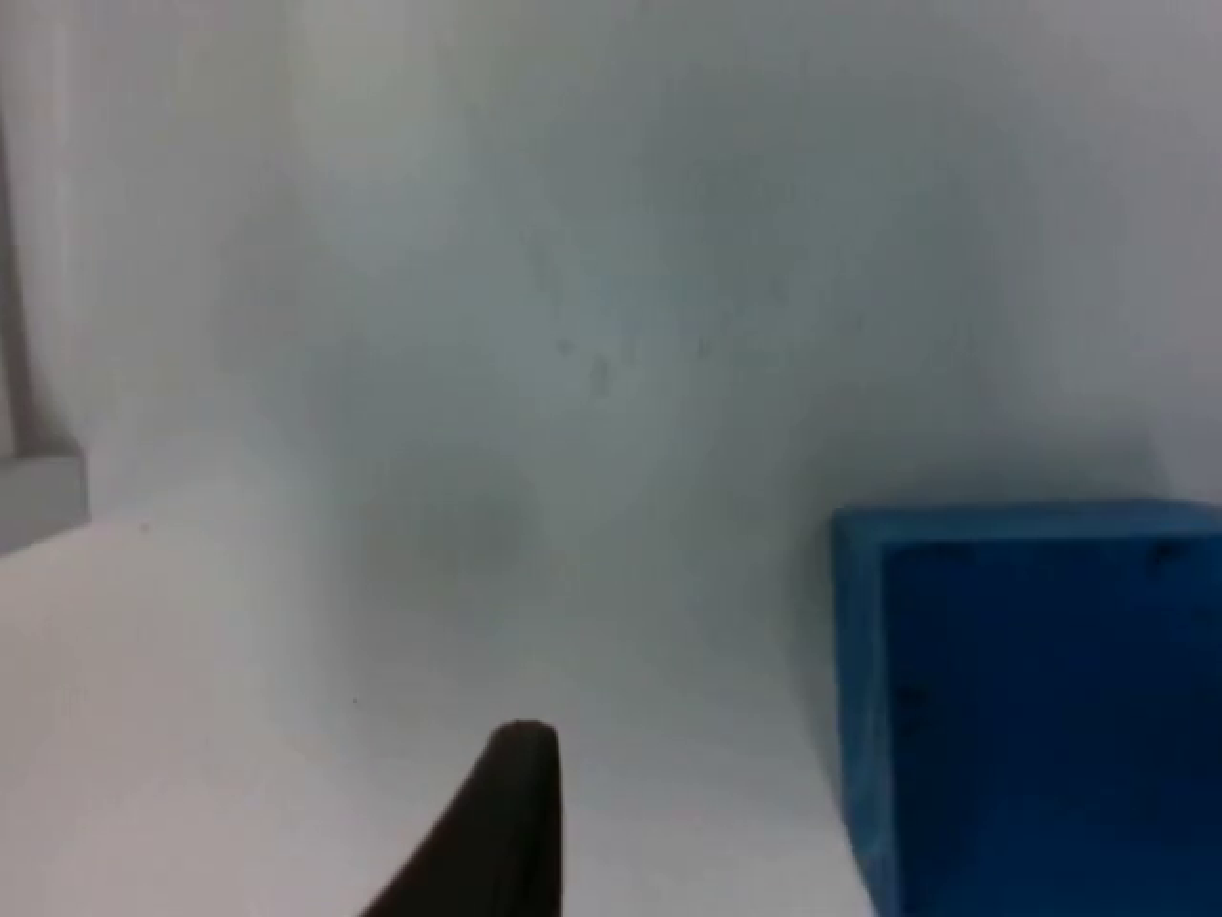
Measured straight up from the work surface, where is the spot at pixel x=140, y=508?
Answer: 0.0 cm.
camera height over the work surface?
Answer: 18.9 cm.
